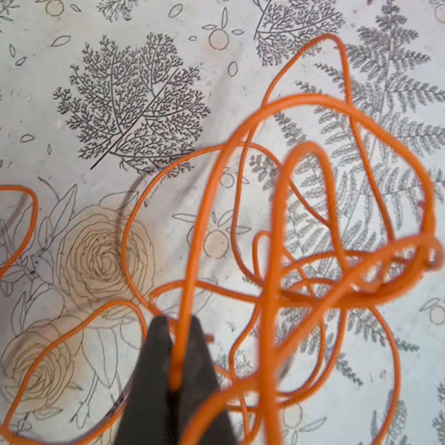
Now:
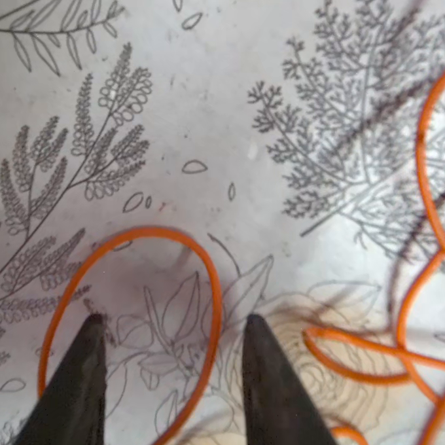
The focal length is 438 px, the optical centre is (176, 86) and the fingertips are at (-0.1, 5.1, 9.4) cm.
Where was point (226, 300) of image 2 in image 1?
[51, 219]
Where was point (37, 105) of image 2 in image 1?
out of view
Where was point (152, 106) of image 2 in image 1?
[1, 107]
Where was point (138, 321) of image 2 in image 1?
out of view
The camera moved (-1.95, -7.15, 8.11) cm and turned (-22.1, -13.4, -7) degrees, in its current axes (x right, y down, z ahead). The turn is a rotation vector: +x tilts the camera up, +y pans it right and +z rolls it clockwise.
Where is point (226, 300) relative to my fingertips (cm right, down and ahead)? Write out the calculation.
Match in image 1: (51, 219)
Lens distortion: small
With the camera's turn undone = (51, 219) rotated by (22.1, 13.4, 7) degrees = (156, 35)
Shift in y = 35 - 300 = -265 px
Pixels from centre = 35 - 86 = -51 px
Depth = (focal length * move down - pixels from centre * move ahead) / shift = (438 * (-7.15) - (-51) * 8.11) / (-265) = (-3131.7 - (-413.61)) / (-265) = -2718.09 / (-265) = 10.3 cm
Right of the camera ≈ 1.2 cm
Down from the camera ≈ 4.7 cm
Offset = (right, down, depth) - fingertips = (1.2, 4.7, 10.3) - (-0.1, 5.1, 9.4) = (1.3, -0.4, 0.9) cm
Between the fingers? maybe
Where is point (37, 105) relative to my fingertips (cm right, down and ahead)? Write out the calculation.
Match in image 1: out of view, so can't triangulate
Depth by eye ≈ 9.8 cm
Right of the camera = (x - centre x) * depth / focal length = (37 - 176) * 9.8 / 438 = -3.1 cm
Down from the camera = (y - centre y) * depth / focal length = (105 - 86) * 9.8 / 438 = 0.4 cm
Offset = (right, down, depth) - fingertips = (-3.1, 0.4, 9.8) - (-0.1, 5.1, 9.4) = (-3.0, -4.7, 0.4) cm
Between the fingers? no
